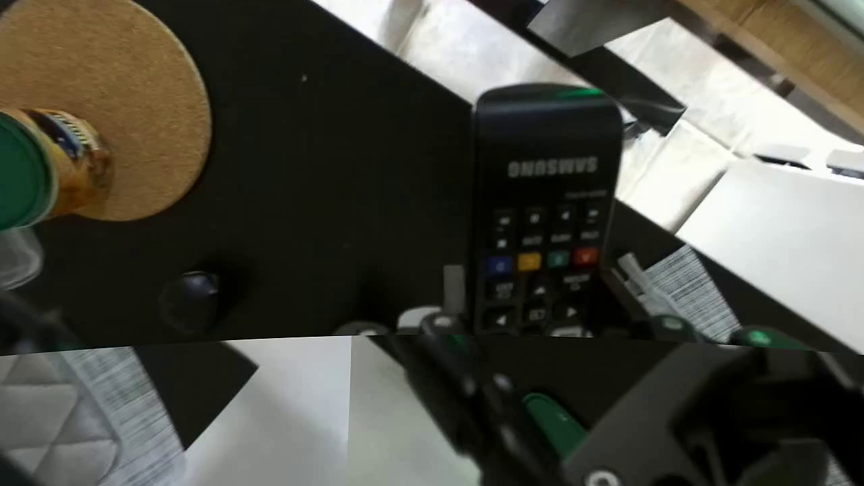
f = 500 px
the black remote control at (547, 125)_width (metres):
0.040
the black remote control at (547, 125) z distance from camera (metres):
0.131
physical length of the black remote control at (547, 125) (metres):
0.075
